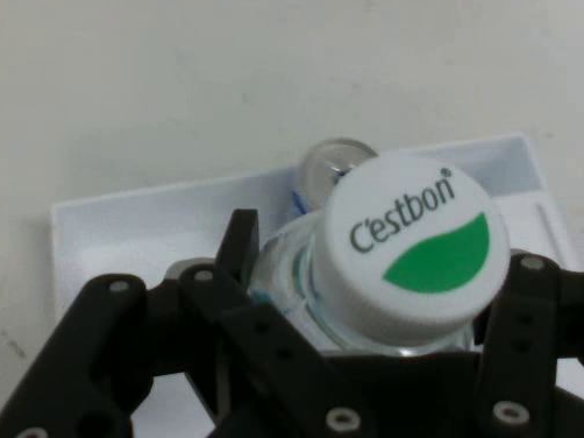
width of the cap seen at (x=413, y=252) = 1.3 inches.
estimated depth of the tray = 19.1 inches.
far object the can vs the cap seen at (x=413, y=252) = The can.
